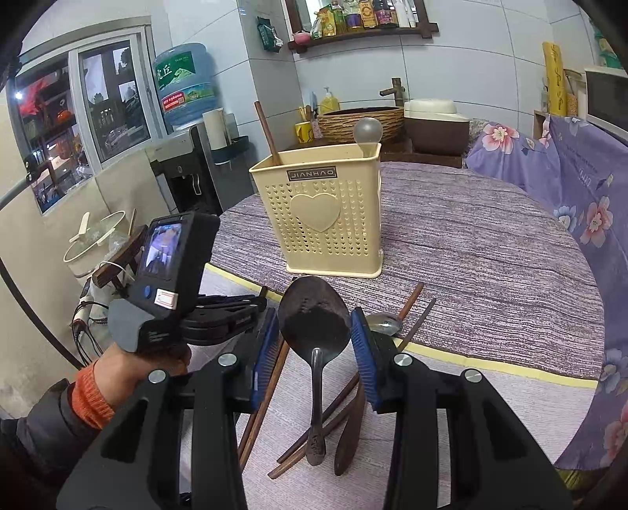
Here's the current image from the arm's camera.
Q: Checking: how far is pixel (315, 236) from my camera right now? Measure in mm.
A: About 291 millimeters.
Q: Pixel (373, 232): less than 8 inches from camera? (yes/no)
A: No.
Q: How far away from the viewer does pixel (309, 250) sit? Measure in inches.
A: About 12.3 inches.
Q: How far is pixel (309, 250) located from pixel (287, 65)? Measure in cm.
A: About 121.3 centimeters.
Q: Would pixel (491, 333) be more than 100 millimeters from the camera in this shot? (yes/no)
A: Yes.
